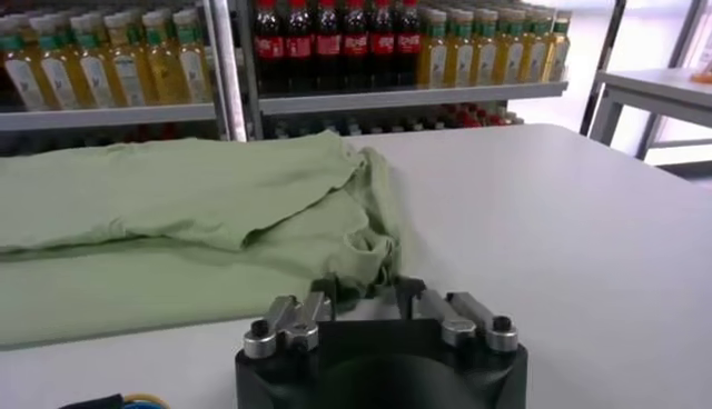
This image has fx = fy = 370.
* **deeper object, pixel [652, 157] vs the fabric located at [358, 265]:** pixel [652, 157]
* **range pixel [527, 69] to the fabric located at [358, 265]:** 1023 mm
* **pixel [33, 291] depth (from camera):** 218 mm
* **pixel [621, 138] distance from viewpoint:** 2041 mm
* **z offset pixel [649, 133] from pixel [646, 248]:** 1720 mm
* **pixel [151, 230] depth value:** 261 mm
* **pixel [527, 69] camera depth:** 1045 mm
